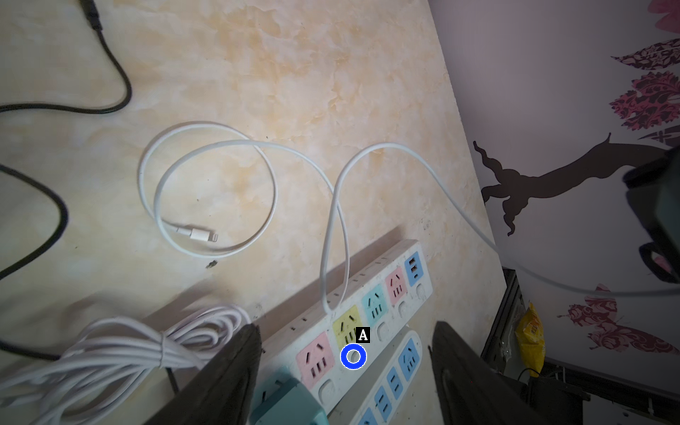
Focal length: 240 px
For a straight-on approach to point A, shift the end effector 1.1 centimetres to the right and 14.9 centimetres down.
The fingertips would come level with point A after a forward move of 8.7 centimetres.
